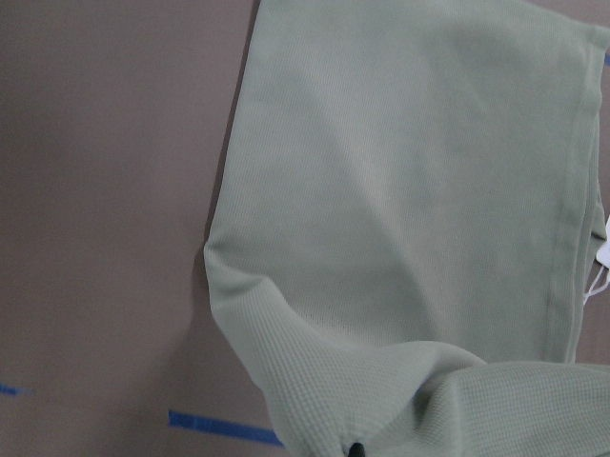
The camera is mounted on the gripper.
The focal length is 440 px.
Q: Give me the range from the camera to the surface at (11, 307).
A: Roughly 29.5 cm.
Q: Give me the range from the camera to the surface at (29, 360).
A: Roughly 29.6 cm.
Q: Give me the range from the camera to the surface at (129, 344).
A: Roughly 31.3 cm.
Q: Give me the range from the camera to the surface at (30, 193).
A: Roughly 29.7 cm.
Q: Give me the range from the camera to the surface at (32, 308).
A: Roughly 29.8 cm.
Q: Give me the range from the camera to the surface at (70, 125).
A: Roughly 30.3 cm.
